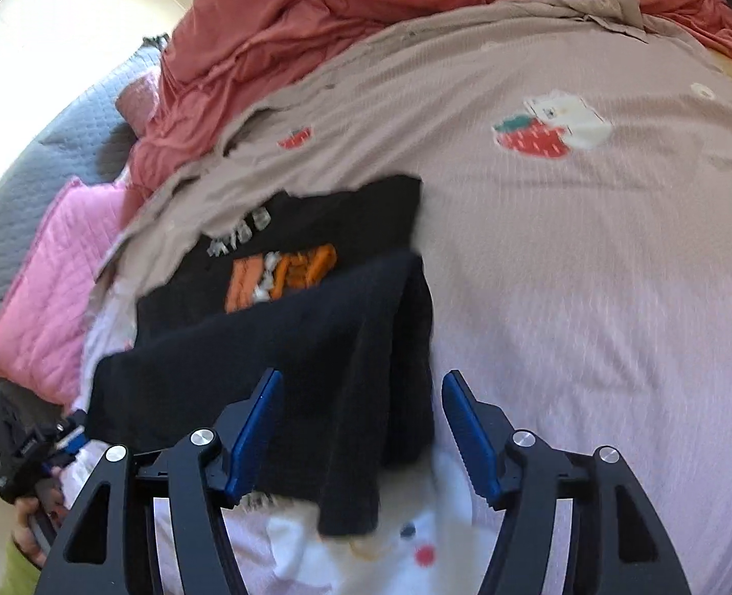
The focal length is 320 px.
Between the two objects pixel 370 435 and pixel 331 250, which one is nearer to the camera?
pixel 370 435

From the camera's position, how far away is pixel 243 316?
0.182 metres

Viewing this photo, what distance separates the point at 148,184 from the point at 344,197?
0.706 metres

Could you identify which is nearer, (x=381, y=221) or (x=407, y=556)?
(x=407, y=556)

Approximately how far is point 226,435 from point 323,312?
0.083 m

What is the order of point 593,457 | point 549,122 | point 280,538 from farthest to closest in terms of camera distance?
point 549,122
point 280,538
point 593,457

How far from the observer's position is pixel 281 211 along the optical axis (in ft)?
0.956

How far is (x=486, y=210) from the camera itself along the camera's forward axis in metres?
0.185

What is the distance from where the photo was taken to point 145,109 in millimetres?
796

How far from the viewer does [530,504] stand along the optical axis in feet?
0.164

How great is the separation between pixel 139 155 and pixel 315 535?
0.860 metres

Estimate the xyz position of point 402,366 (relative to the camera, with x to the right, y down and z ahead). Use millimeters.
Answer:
(17, 32, 143)

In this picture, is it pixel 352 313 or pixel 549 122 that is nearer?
pixel 352 313

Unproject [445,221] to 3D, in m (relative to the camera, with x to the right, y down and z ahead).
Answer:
(0.053, -0.050, 0.198)

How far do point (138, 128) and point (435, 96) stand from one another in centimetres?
120.5

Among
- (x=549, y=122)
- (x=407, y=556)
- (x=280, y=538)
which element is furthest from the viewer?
(x=549, y=122)

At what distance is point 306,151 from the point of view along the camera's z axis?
33.2 centimetres

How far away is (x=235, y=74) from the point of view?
43.5 cm

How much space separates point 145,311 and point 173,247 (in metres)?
0.147

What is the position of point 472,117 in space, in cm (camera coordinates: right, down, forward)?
(9.3, -15.7, 23.0)

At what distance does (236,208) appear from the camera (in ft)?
1.167

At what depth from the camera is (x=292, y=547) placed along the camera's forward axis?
0.138m

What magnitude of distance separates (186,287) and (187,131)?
420mm
